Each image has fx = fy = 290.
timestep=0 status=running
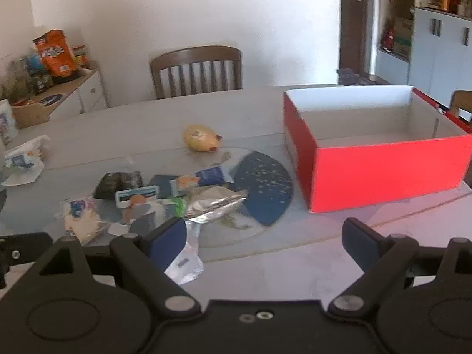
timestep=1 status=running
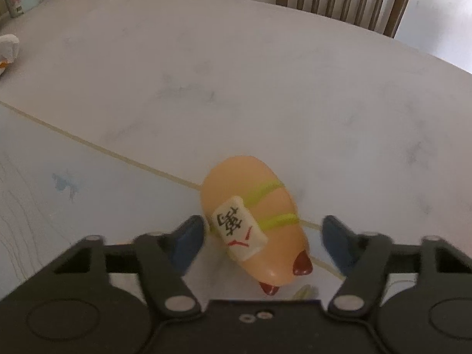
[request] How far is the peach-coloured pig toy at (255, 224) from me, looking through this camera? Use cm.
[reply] 13.3
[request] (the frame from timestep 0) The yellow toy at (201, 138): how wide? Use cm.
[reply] 5.2
